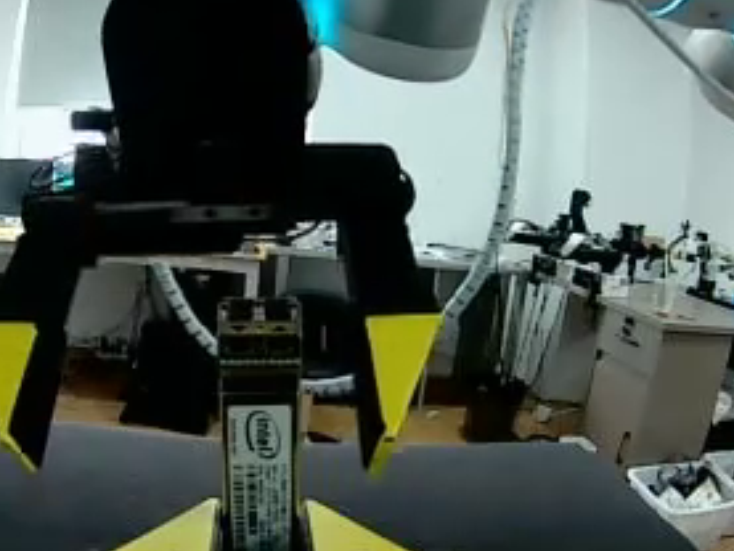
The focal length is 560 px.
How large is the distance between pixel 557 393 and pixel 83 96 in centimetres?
298.0

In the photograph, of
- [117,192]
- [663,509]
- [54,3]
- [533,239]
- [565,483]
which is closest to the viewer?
[117,192]

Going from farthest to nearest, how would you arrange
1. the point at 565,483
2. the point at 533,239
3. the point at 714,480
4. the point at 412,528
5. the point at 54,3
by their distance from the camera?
the point at 54,3, the point at 533,239, the point at 714,480, the point at 565,483, the point at 412,528

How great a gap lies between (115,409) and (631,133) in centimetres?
315.4

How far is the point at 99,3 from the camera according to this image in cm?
257.8

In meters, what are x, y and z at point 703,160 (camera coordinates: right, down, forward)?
(2.098, -0.701, 2.926)

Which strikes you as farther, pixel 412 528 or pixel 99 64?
pixel 99 64

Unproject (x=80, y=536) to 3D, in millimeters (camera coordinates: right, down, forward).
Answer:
(-210, 200, 348)

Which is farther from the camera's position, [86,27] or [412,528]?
[86,27]

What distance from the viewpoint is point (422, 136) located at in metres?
2.927

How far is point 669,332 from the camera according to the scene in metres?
1.664

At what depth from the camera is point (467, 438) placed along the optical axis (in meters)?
2.386

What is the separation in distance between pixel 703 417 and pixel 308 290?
1776mm

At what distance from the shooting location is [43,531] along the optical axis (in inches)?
13.36

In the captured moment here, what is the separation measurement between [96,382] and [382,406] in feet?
9.002

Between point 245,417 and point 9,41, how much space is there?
3415mm

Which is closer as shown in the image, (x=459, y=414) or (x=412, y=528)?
(x=412, y=528)

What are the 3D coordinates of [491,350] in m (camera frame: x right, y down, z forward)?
(0.637, 0.372, 2.763)

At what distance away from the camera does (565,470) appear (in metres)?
0.572

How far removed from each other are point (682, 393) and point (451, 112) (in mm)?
1874

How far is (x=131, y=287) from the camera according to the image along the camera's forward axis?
111.17 inches

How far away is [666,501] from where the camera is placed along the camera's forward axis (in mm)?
1532

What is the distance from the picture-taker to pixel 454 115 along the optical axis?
2936 mm
